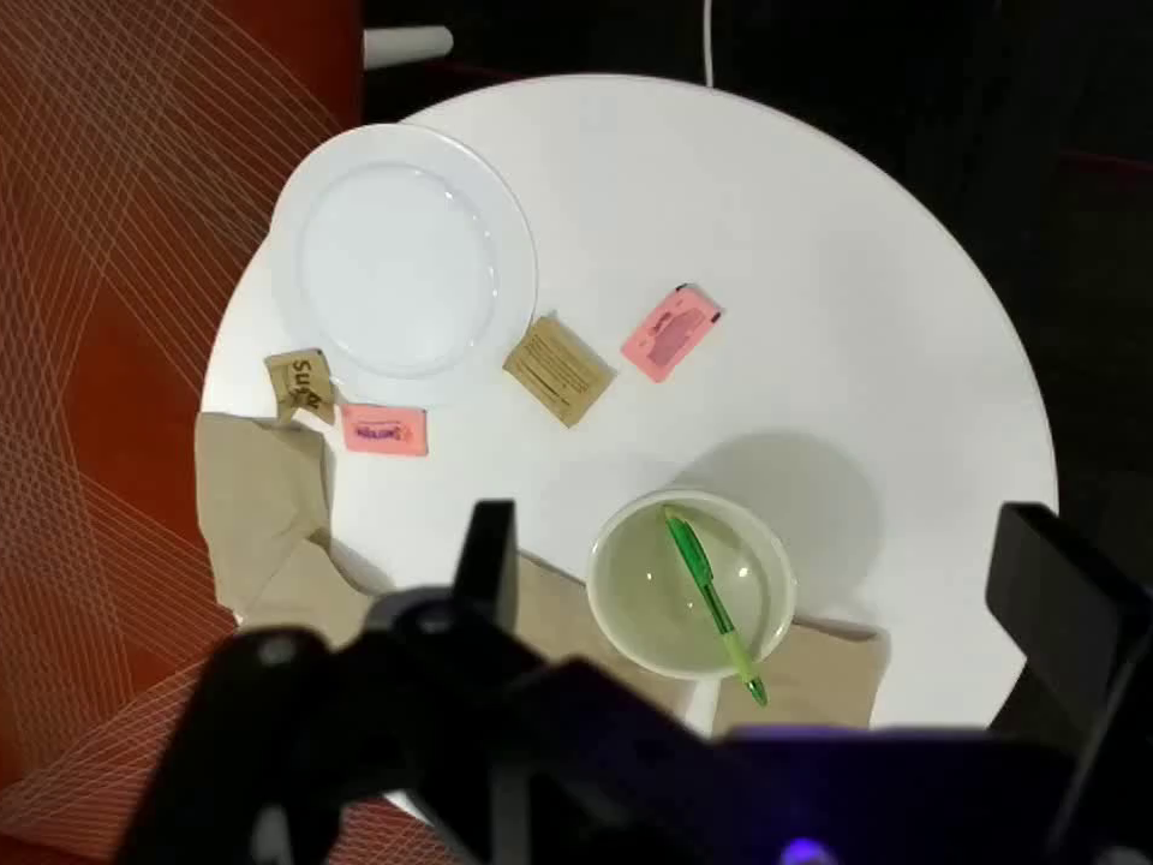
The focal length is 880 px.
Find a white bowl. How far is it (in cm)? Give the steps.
Position in the image: (645, 598)
Edge pixels: (589, 565), (794, 606)
Span in pixels = sqrt((794 - 589)^2 + (606 - 565)^2) = 209 px
True span: about 13.5 cm
Distance = focal length * true span / span in pixels = 880 * 13.5 / 209 = 56.8 cm
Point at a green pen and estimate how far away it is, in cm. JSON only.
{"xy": [688, 544], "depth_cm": 59.4}
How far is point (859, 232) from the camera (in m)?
0.531
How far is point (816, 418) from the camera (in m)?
0.571
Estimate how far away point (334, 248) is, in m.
0.591
